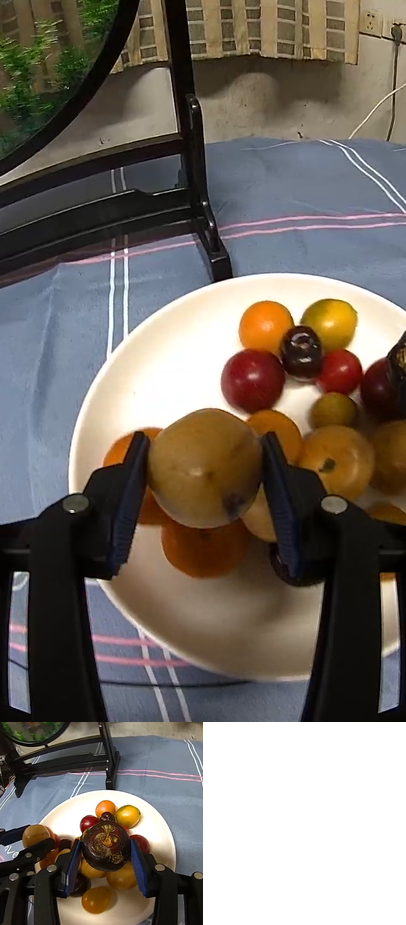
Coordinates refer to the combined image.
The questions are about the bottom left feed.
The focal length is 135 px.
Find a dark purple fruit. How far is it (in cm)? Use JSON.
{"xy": [106, 848], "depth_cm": 10.5}
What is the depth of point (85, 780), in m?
0.356
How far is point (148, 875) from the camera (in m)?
0.071
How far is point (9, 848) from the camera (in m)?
0.261
